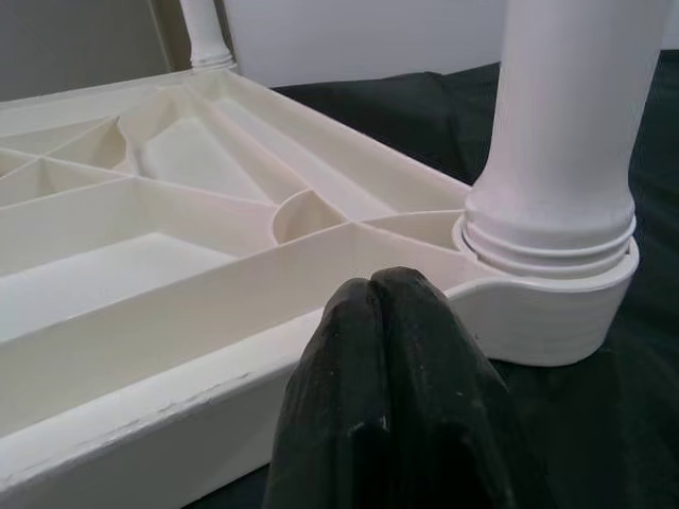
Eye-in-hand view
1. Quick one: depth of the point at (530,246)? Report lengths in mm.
125 mm
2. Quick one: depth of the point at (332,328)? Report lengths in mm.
70 mm
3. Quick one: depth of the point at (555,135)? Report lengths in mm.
116 mm
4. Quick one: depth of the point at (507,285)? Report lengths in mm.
132 mm
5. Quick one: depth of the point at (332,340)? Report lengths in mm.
67 mm
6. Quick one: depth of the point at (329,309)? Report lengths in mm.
80 mm
